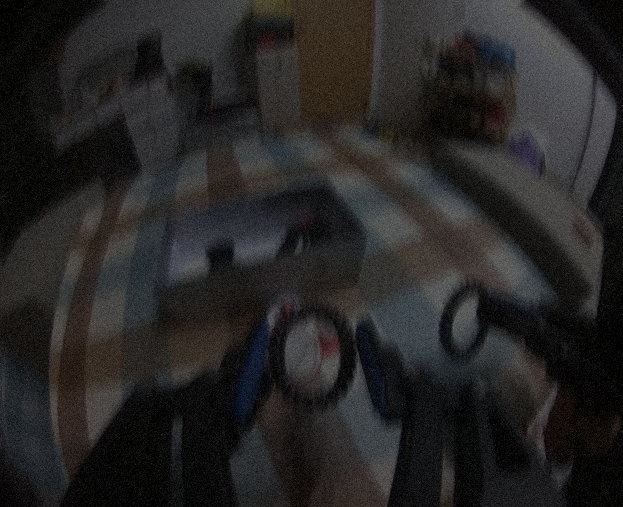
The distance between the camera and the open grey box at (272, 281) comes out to 20 centimeters.
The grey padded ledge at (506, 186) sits 31 centimeters from the camera.
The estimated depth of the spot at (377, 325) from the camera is 21 centimeters.
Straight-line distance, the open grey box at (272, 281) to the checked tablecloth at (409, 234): 19 centimeters.
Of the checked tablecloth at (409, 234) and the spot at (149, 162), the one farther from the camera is the spot at (149, 162).
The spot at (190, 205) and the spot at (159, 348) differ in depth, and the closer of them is the spot at (159, 348).
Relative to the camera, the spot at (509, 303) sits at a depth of 12 centimeters.
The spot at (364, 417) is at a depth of 15 centimeters.
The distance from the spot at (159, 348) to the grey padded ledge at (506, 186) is 56 centimeters.
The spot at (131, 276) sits 24 centimeters from the camera.
